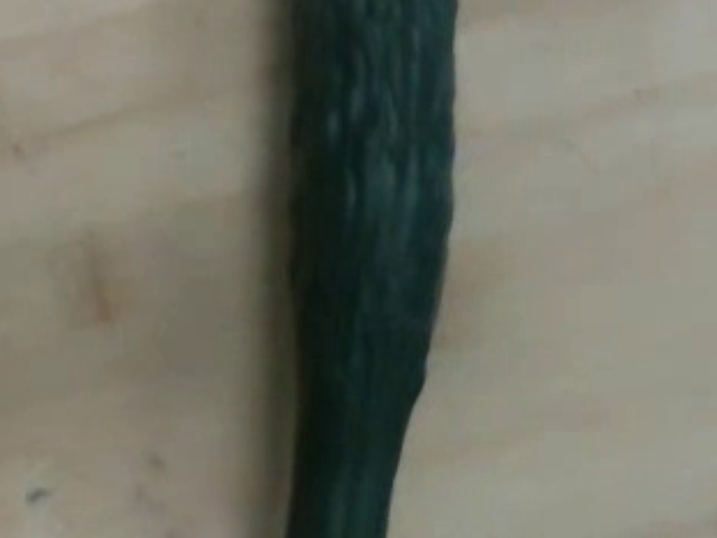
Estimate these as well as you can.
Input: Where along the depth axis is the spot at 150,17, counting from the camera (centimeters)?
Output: 32.7 centimeters
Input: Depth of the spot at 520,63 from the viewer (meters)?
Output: 0.330 meters
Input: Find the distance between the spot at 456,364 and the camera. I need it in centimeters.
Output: 32.0 centimeters
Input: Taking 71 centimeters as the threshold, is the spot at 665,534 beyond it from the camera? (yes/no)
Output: No
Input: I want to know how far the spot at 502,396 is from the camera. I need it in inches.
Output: 12.6 inches
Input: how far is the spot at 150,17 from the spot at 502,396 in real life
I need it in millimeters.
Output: 120 millimeters
